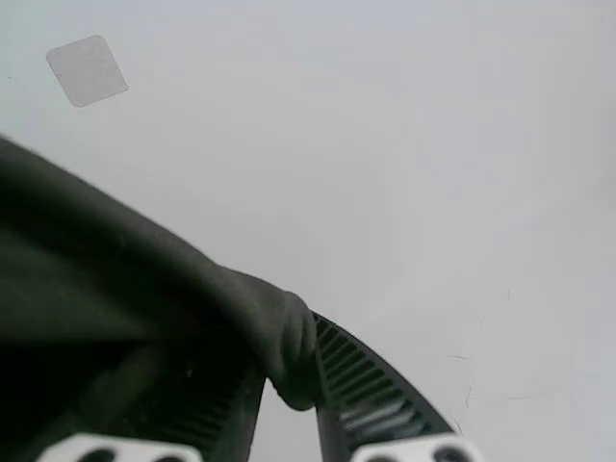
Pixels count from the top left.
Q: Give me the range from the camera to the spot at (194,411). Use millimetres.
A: Approximately 85 millimetres.
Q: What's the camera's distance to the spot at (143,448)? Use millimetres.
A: Approximately 70 millimetres.
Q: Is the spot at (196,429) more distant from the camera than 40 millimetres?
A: Yes.
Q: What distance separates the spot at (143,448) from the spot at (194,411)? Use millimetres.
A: Approximately 15 millimetres.
